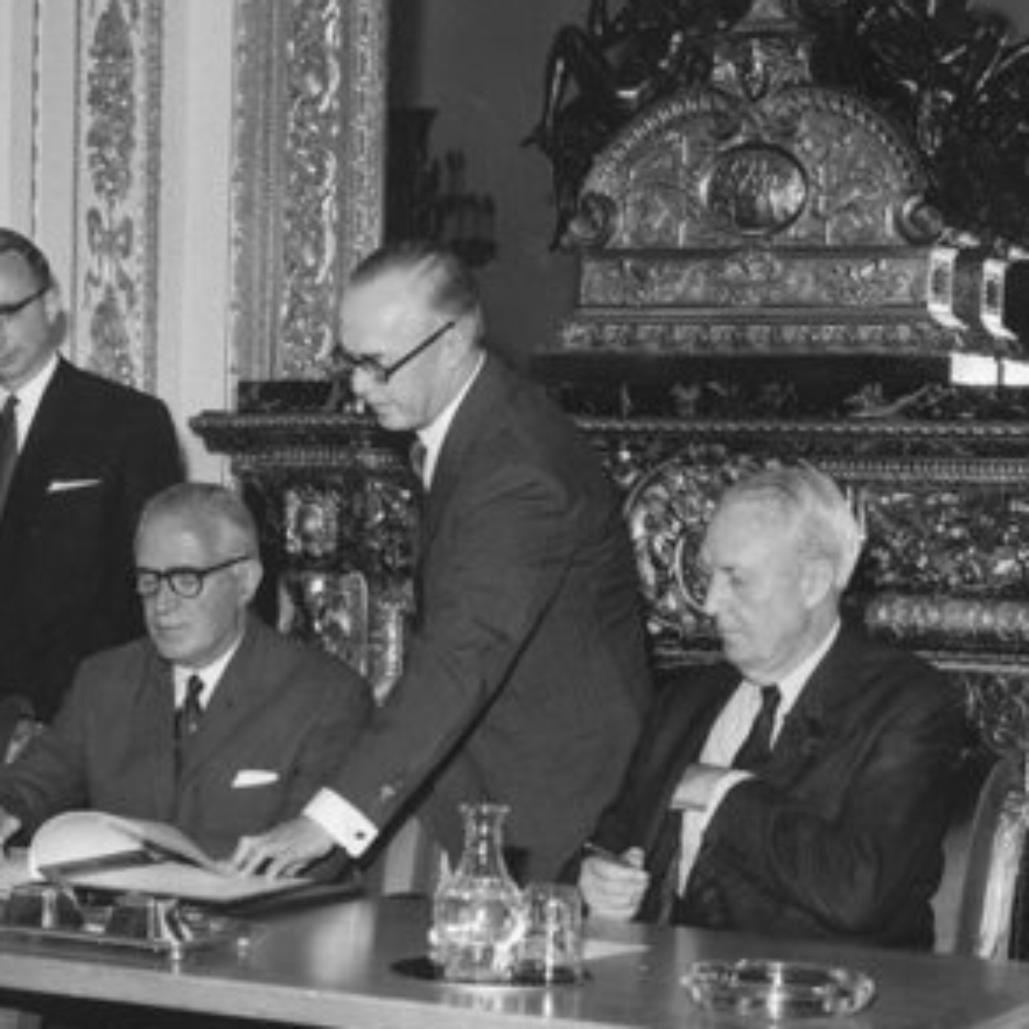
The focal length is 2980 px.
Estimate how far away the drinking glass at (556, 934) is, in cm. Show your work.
Edge pixels: (555, 884), (551, 985)
True span ≈ 10.2 cm
Span in pixels = √((555 − 551)² + (985 − 884)²) = 101 px
Distance from the camera = focal length × true span ÷ span in pixels = 2980 × 10.2 ÷ 101 = 301.0 cm
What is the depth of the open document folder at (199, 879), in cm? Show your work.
Edge pixels: (35, 832), (351, 881)
True span ≈ 36.5 cm
Span in pixels = √((351 − 35)² + (881 − 832)²) = 320 px
Distance from the camera = focal length × true span ÷ span in pixels = 2980 × 36.5 ÷ 320 = 339.9 cm
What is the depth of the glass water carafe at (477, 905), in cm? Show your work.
Edge pixels: (492, 804), (471, 984)
True span ≈ 18.4 cm
Span in pixels = √((492 − 471)² + (984 − 804)²) = 181 px
Distance from the camera = focal length × true span ÷ span in pixels = 2980 × 18.4 ÷ 181 = 302.9 cm
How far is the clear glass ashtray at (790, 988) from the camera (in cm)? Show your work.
Edge pixels: (683, 979), (872, 1000)
True span ≈ 18.3 cm
Span in pixels = √((872 − 683)² + (1000 − 979)²) = 190 px
Distance from the camera = focal length × true span ÷ span in pixels = 2980 × 18.3 ÷ 190 = 287.0 cm
